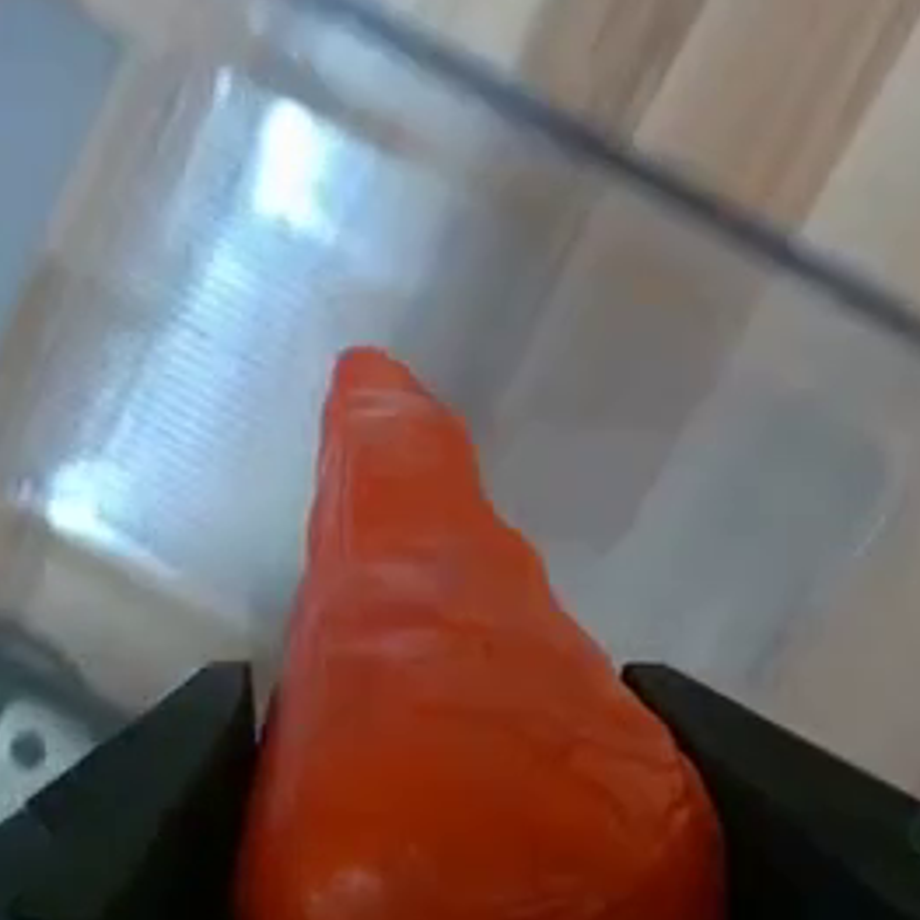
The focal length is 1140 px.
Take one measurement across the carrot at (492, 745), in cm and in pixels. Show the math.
Actual size ≈ 3.2 cm
Opposite edges: (260, 745), (676, 745)
Apparent size = 676 - 260 = 416 px
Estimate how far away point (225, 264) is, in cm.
28.0
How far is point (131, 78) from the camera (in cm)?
27.2
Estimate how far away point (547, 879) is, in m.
0.073
